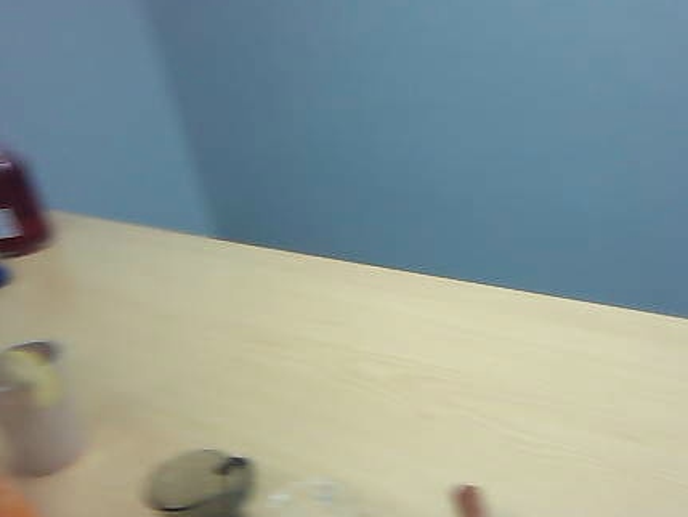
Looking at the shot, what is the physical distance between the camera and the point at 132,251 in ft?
3.50

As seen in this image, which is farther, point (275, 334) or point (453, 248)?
point (453, 248)

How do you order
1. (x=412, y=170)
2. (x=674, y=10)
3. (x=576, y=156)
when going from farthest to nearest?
(x=412, y=170), (x=576, y=156), (x=674, y=10)

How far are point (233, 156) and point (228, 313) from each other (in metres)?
1.43

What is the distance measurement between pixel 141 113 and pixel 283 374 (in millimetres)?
1574

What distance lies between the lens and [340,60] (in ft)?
5.94

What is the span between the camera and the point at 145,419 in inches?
26.89

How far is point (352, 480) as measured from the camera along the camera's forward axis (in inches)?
22.00

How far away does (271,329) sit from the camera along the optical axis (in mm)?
795

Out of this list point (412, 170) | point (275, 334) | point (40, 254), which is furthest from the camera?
point (412, 170)

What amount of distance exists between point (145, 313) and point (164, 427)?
9.56 inches

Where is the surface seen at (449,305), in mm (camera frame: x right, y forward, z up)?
(114, 778, -51)

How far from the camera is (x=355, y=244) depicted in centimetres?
213.7

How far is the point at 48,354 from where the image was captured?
2.118 feet

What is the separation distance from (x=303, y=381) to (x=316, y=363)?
1.14 inches

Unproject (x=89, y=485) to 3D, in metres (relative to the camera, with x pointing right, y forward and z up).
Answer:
(-0.206, 0.612, -0.185)

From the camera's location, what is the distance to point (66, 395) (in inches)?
24.84

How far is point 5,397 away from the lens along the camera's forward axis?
593 millimetres

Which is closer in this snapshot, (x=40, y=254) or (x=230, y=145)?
(x=40, y=254)

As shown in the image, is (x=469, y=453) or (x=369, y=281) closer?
(x=469, y=453)

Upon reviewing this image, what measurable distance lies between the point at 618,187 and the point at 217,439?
1202mm

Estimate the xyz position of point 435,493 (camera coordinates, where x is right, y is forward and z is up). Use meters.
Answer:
(0.067, 0.529, -0.174)

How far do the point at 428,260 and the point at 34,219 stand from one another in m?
1.11
